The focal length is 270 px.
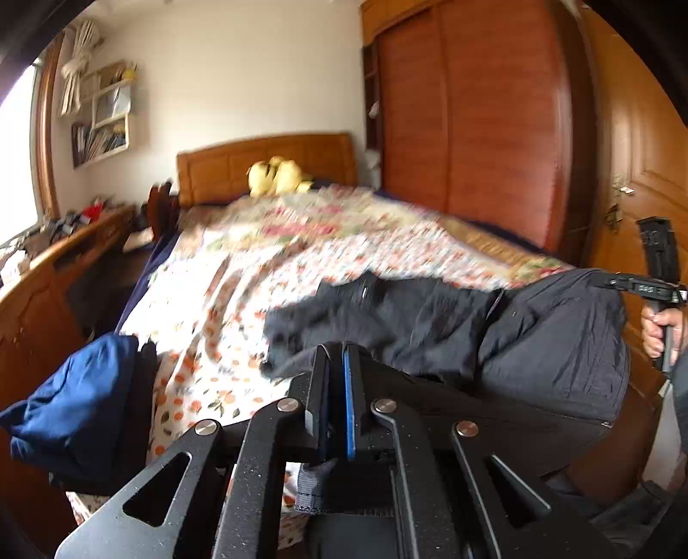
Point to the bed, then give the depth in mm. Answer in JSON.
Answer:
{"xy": [267, 258], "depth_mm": 855}

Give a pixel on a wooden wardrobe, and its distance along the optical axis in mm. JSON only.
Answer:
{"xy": [473, 129], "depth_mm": 1013}

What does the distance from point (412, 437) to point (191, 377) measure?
0.49 metres

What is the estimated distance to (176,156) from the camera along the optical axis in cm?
157.1

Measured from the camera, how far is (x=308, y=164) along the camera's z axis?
1.96 meters

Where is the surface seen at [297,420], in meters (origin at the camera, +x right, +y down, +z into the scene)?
(-0.012, 0.040, 0.073)

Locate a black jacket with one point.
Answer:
(452, 318)

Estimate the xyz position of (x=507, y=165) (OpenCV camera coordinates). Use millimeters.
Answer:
(762, -557, 916)

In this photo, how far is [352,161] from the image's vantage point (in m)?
2.10

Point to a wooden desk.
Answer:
(52, 267)

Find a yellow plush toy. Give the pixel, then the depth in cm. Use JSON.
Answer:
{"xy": [277, 174], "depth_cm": 171.4}

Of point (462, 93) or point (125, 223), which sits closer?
point (462, 93)

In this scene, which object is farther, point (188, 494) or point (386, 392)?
point (386, 392)

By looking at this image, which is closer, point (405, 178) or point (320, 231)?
point (320, 231)

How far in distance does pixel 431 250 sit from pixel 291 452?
943 mm

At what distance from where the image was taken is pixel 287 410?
0.07 metres

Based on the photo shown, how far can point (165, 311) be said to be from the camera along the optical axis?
2.077 feet

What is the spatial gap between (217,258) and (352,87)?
1.96m

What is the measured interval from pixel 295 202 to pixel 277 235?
555 mm

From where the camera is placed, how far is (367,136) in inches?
81.98

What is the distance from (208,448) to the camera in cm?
5.5

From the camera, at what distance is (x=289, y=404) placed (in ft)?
0.25
